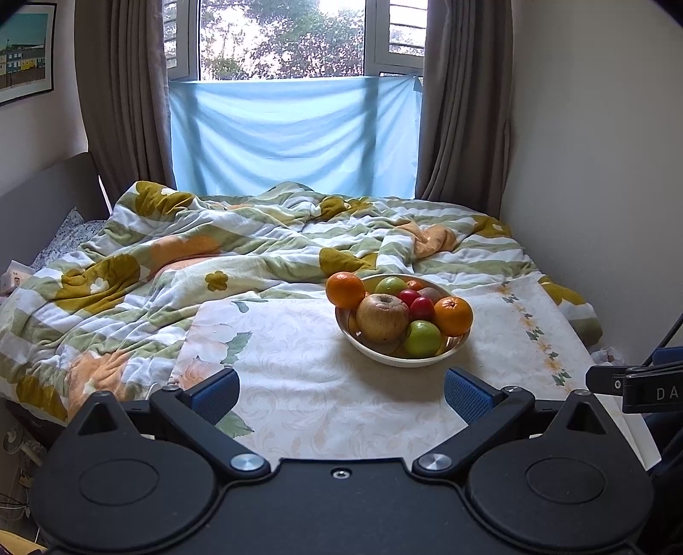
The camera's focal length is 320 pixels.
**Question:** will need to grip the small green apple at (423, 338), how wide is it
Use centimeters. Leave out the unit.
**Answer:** 4.7

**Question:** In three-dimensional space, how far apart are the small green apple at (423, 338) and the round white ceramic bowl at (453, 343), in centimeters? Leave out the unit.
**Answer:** 5.8

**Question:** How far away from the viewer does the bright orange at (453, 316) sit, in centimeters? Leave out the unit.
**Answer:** 39.2

